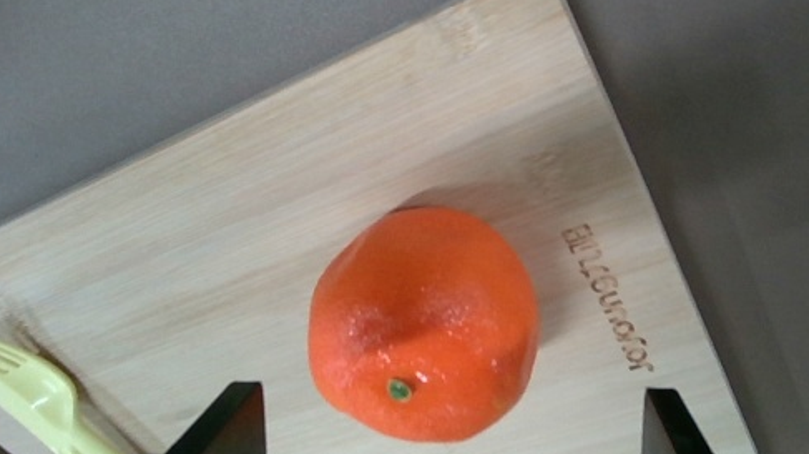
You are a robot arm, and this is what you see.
How wide is the orange from the gripper's point of view in m? Leave out the unit.
Answer:
0.070
